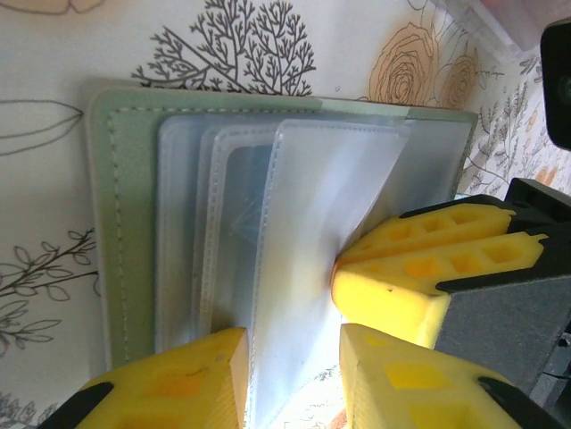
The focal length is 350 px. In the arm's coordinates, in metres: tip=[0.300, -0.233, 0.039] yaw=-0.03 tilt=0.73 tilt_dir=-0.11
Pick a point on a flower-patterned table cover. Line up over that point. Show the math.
Flower-patterned table cover: pixel (385, 51)
Where the gripper would land: (258, 310)
Offset right in the picture ≈ 0.057 m
Offset up in the picture ≈ 0.068 m
Picture right, in the arm's axes = (cos(yaw), sin(yaw)) = (cos(-0.03), sin(-0.03)) = (1.000, -0.030)
Picture up, in the arm's axes = (-sin(yaw), cos(yaw)) = (0.030, 1.000)
Move = offset right * picture right + offset up * picture up = 0.057 * (1.000, -0.030) + 0.068 * (0.030, 1.000) = (0.059, 0.066) m
New position = tip + move = (0.300, -0.233) + (0.059, 0.066) = (0.359, -0.167) m
Length of the move = sqrt(0.059^2 + 0.066^2) = 0.089 m
Lined up before moving (within 0.02 m)? 0.089 >= 0.02, so no
